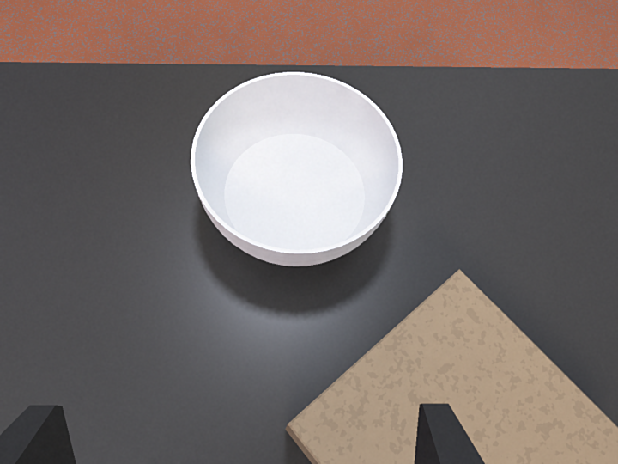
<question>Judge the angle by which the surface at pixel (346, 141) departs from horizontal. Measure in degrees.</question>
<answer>59</answer>
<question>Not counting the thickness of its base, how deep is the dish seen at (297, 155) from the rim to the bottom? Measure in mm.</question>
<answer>38</answer>
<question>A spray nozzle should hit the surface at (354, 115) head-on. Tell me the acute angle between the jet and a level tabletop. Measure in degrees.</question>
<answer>8</answer>
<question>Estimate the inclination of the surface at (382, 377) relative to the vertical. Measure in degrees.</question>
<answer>90</answer>
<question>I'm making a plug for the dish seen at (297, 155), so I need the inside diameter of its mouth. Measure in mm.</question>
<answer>99</answer>
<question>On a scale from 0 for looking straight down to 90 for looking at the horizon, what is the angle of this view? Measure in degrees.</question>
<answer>24</answer>
